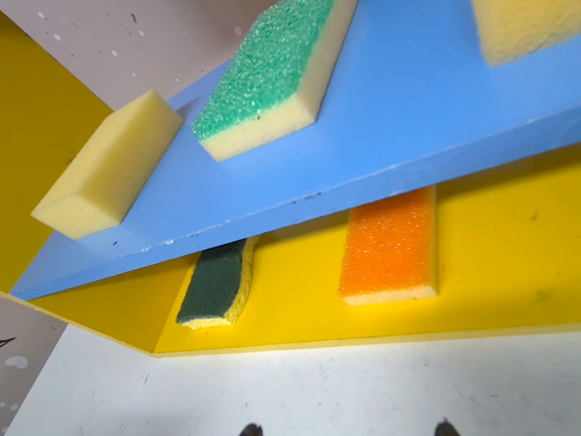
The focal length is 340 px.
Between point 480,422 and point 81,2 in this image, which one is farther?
point 81,2

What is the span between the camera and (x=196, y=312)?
0.33 metres

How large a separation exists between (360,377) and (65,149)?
33.9 cm

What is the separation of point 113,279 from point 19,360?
37.4cm

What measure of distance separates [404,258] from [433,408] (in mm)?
89

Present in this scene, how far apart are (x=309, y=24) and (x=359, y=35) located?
0.03 metres

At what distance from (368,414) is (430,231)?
0.399ft

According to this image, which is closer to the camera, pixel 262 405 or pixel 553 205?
pixel 553 205

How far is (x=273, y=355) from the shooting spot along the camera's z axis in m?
0.29

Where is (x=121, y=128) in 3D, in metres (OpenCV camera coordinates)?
(-0.113, -0.056, 0.263)

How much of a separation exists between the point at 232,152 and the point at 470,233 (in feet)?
0.54

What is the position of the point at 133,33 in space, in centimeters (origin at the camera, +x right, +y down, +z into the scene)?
(-22.1, -24.8, 56.3)

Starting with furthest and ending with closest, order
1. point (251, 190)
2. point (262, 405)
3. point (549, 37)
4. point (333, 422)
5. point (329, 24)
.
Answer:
point (262, 405) → point (333, 422) → point (329, 24) → point (251, 190) → point (549, 37)

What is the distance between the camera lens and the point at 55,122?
1.217 feet

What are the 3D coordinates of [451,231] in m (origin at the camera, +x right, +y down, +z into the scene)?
(0.118, 0.010, 0.233)

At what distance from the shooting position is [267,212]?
0.14m

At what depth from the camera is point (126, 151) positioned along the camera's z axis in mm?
256

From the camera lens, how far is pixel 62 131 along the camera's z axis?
373 millimetres

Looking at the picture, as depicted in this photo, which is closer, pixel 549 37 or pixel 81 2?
pixel 549 37

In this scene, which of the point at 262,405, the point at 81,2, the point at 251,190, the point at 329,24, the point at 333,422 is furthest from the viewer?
the point at 81,2

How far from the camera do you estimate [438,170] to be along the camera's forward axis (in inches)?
4.13

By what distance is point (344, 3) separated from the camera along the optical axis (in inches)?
7.77

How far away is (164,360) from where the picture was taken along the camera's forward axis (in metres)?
0.38
